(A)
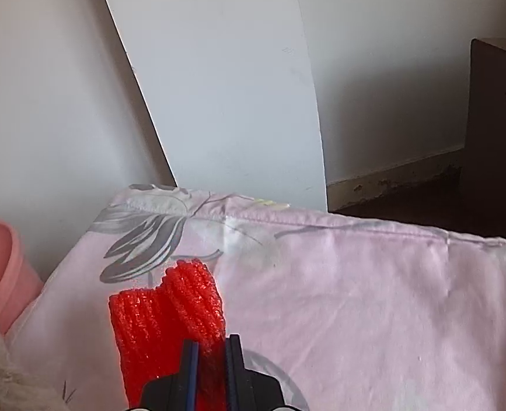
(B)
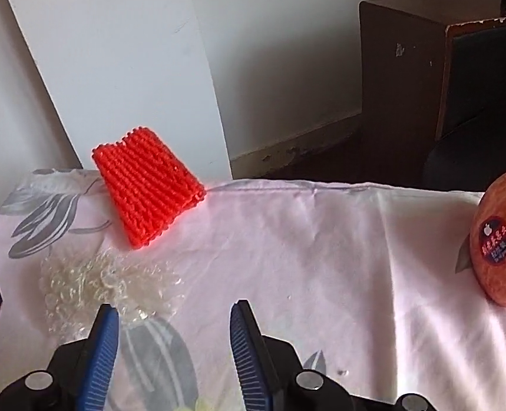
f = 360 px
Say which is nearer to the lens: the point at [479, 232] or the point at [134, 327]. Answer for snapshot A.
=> the point at [134, 327]
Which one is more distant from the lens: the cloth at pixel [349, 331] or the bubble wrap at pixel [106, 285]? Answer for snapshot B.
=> the bubble wrap
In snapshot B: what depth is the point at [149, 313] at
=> 0.218 m
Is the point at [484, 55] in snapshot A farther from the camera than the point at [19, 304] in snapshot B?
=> yes
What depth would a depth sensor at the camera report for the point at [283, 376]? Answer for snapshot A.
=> 0.182 m
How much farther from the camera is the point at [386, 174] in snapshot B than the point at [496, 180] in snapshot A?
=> 0.163 m
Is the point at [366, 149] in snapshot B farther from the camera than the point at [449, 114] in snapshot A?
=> no
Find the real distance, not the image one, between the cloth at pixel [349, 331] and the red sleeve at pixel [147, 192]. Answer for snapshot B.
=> 0.170 m
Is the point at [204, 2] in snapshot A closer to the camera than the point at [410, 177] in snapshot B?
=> yes
